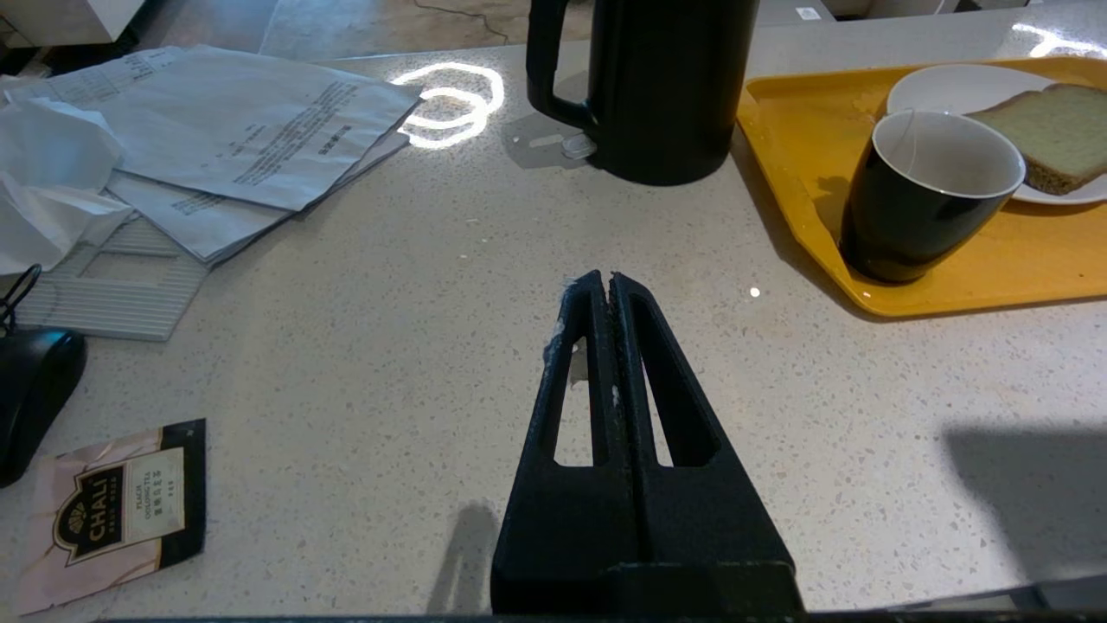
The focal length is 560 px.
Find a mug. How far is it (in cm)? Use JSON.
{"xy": [955, 150], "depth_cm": 39.2}
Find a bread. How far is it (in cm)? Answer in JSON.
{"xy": [1051, 119], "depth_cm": 49.9}
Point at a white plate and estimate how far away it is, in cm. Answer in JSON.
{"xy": [958, 89], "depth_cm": 54.7}
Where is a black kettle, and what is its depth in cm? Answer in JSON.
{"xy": [655, 113], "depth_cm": 44.5}
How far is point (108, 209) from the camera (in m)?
0.448
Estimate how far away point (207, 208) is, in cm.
46.0
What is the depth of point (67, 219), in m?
0.442
